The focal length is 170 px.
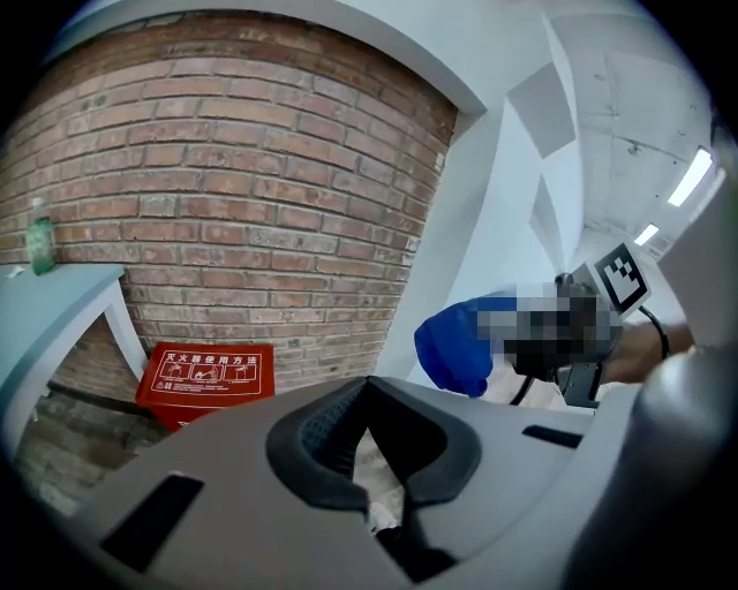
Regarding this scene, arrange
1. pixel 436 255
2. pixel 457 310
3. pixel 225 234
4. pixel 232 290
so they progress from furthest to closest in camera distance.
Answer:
1. pixel 436 255
2. pixel 232 290
3. pixel 225 234
4. pixel 457 310

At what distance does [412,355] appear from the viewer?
0.661 metres

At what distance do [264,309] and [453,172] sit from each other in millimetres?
767

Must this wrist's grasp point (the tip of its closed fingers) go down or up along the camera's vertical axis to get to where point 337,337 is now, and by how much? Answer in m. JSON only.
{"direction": "down", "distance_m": 0.116}

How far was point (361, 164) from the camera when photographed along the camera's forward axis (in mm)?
414

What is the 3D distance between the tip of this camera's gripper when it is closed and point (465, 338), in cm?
10.6

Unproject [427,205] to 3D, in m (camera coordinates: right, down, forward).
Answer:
(0.208, -0.316, 0.570)

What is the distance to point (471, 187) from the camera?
45.3 centimetres

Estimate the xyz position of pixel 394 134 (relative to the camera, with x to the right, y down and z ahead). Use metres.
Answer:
(0.076, -0.469, 0.404)

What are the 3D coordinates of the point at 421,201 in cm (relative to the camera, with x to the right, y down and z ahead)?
(18.1, -32.2, 55.1)

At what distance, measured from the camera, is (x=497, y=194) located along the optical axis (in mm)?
395

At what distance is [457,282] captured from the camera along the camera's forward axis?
514mm

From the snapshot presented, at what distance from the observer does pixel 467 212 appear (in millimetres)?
471

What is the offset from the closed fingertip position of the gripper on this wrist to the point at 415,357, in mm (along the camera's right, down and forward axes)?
(173, 198, 536)

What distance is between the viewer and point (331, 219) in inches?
17.84

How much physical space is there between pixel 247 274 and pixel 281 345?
276 mm

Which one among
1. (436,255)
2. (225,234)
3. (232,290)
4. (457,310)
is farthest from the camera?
(436,255)

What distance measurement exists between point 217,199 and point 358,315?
56.0 centimetres

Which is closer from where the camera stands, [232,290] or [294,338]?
[232,290]

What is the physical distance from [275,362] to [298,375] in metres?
0.128

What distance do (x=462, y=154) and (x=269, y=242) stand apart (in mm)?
673

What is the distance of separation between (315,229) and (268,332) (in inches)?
14.12

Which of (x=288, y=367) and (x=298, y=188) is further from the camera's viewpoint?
(x=288, y=367)

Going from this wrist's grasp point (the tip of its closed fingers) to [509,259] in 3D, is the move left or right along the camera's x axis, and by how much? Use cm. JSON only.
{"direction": "right", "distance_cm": 36.0}

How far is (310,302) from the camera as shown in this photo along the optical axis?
21.33 inches

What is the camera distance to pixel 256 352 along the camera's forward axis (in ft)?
1.442
